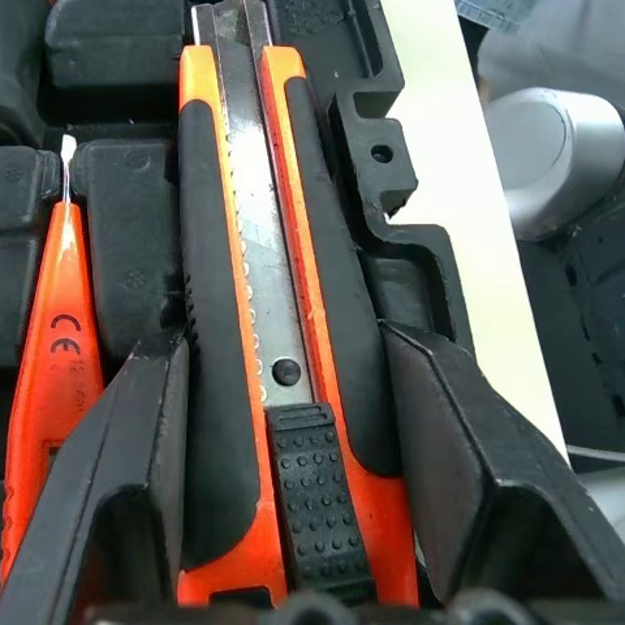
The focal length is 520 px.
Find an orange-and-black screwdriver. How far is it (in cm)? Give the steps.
Location: (59, 378)
Endpoints: (23, 358), (102, 373)
Size in the image = sqrt((102 - 23)^2 + (373 - 358)^2) = 80 px
True size: about 1.5 cm
Distance = focal length * true size / size in the image = 520 * 1.5 / 80 = 9.8 cm
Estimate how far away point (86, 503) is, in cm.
6.0
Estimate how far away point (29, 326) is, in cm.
10.0
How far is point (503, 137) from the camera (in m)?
0.304
